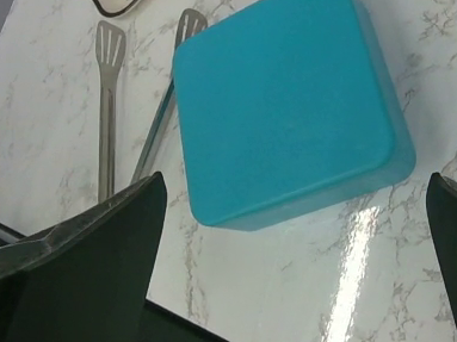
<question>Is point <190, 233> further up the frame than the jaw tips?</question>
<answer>no</answer>
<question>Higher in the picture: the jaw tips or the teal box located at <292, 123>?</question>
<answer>the teal box located at <292, 123></answer>
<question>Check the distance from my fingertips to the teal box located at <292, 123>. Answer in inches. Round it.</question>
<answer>9</answer>
